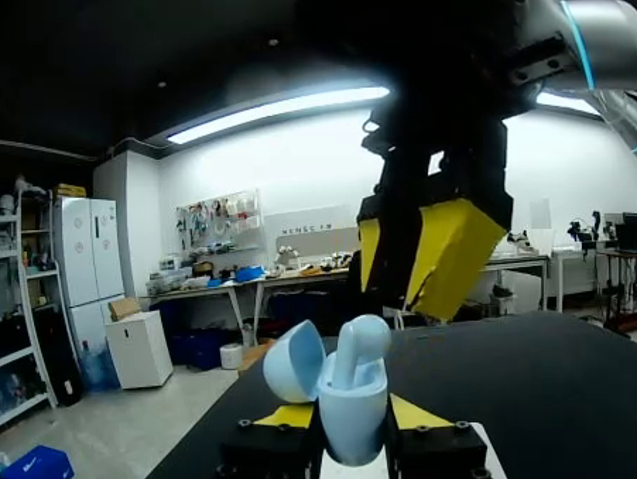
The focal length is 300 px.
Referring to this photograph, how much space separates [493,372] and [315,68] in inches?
125.39

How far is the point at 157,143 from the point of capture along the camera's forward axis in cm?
340.4

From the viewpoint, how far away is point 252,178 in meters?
3.33

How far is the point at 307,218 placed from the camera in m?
3.17

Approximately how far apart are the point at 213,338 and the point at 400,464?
112.26 inches

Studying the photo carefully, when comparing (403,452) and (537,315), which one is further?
(537,315)

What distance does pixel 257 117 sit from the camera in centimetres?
298.5

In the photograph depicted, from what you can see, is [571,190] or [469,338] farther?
[571,190]

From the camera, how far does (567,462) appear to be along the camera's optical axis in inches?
5.02

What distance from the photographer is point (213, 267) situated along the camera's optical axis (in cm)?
334.6

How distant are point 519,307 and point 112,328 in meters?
3.92

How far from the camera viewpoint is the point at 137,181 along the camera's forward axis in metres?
3.22

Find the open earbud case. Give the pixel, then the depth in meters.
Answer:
(352, 403), 0.085 meters

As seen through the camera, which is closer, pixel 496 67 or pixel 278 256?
pixel 496 67

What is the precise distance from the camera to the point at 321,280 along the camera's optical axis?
2.56 metres

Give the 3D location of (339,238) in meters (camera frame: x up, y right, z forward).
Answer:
(0.015, 0.216, 3.056)

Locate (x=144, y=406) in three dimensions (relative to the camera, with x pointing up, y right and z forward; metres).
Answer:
(-1.193, -1.403, 1.753)

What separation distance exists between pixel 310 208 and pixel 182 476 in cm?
302.3
